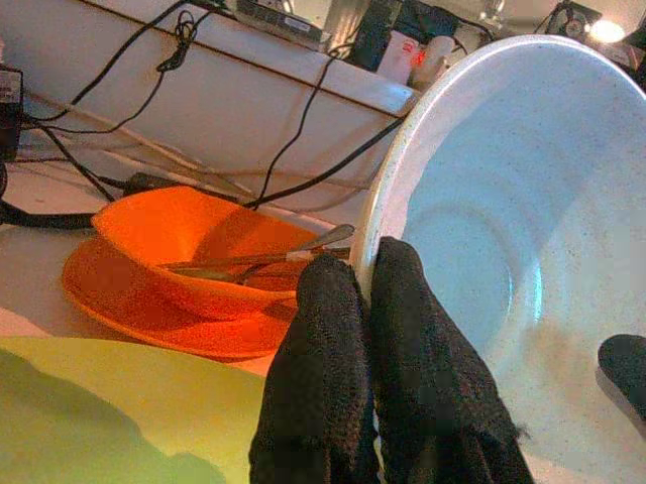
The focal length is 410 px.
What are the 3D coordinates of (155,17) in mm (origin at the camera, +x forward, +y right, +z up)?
(459, -194, 265)

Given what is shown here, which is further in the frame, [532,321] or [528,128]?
[532,321]

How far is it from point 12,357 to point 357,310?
0.232m

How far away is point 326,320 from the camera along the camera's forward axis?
7.0cm

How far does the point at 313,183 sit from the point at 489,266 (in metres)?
0.334

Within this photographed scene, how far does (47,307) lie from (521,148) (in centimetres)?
30.7

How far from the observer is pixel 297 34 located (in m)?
0.443

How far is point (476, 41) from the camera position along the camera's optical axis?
0.557 m

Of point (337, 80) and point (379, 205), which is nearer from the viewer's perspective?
point (379, 205)

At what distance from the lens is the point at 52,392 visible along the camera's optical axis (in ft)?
0.703

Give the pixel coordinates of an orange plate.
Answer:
(151, 314)

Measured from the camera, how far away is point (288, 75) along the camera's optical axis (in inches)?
19.30

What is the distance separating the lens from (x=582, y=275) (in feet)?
0.573

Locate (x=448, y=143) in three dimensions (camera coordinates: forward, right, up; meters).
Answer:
(0.139, 0.043, 0.036)

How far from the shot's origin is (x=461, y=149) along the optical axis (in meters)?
0.145

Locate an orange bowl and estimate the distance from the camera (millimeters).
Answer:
[193,242], 397 millimeters

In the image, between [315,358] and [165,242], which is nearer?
[315,358]

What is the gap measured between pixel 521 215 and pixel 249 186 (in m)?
0.409

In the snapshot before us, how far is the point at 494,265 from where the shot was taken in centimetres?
17.4
